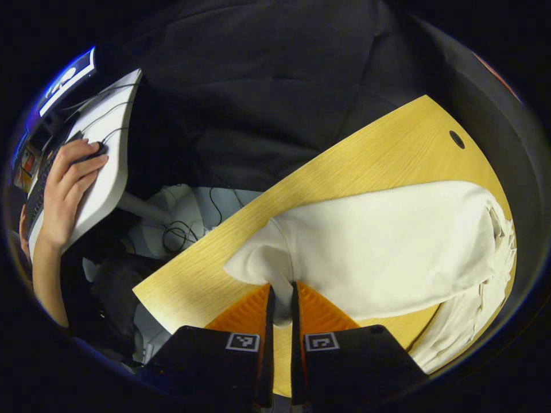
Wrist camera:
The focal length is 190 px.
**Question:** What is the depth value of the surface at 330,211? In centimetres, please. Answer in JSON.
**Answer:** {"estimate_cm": 16.9}

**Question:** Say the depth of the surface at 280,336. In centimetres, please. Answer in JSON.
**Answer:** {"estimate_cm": 13.2}

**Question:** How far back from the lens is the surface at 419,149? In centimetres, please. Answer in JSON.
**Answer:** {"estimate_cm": 21.5}

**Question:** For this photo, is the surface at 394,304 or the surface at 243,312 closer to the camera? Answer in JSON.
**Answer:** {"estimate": "surface at 243,312"}

